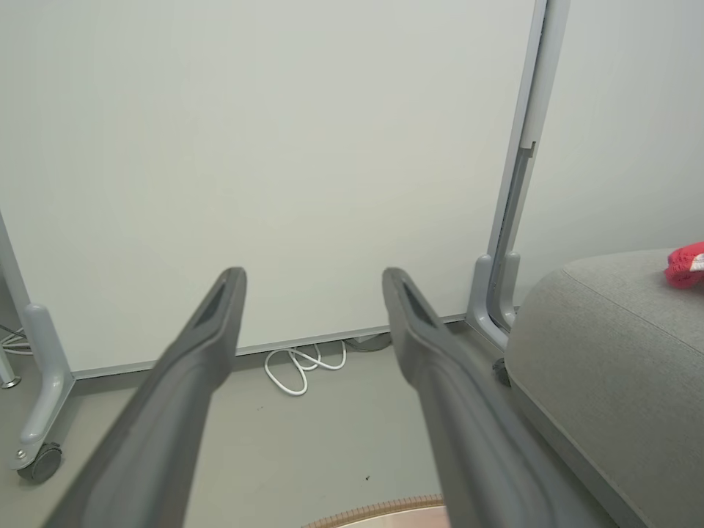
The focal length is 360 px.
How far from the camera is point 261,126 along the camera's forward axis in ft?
2.016

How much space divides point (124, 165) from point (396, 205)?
1.697 feet

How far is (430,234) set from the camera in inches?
32.31

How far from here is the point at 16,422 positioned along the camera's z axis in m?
0.671

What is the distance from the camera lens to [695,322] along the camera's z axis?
0.453 meters

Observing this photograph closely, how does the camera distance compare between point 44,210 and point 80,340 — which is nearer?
point 44,210

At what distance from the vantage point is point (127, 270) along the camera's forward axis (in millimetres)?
650

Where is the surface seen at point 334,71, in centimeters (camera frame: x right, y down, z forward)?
(-3.1, -33.7, 61.3)

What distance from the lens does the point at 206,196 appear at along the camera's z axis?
636 mm

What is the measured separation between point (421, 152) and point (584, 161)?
0.425 meters

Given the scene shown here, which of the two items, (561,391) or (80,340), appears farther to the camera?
(80,340)

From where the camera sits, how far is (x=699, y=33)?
0.793 metres

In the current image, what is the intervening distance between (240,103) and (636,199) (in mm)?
1008

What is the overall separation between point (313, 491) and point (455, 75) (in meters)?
0.786

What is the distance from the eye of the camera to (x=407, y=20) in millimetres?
613

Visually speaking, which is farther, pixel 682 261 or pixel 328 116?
pixel 328 116

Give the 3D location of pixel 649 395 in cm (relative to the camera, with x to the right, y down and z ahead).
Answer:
(36.0, 16.0, 45.3)

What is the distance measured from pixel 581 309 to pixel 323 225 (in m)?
0.459

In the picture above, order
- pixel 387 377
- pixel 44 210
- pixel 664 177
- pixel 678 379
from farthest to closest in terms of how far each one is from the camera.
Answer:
pixel 664 177, pixel 387 377, pixel 44 210, pixel 678 379

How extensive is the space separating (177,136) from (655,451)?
2.635ft

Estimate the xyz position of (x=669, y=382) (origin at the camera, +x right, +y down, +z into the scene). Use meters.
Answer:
(0.370, 0.138, 0.434)

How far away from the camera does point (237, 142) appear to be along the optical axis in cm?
61.4

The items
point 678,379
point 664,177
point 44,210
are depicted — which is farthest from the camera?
point 664,177
